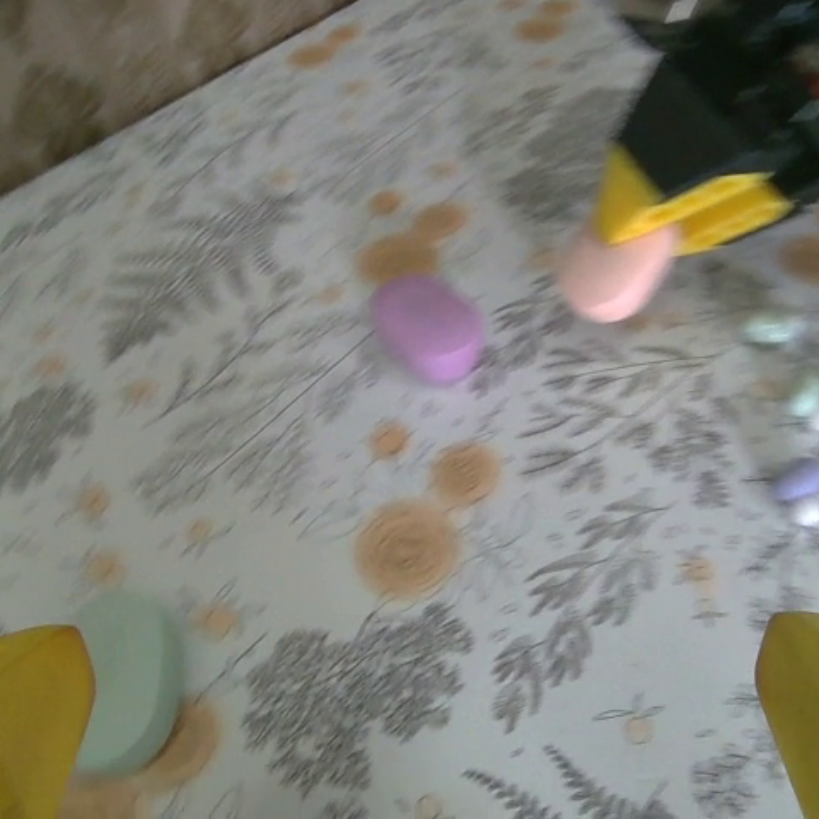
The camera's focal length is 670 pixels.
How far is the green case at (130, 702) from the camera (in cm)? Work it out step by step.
Actual span ≈ 5.9 cm
Edge pixels: (129, 591), (131, 771)
Apparent span = √((131 - 129)² + (771 - 591)²) = 180 px
Distance from the camera = focal length · actual span / apparent span = 670 · 5.9 / 180 = 22.0 cm
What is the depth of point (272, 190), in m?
0.425
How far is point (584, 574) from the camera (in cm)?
25.4
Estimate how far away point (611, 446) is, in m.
0.287
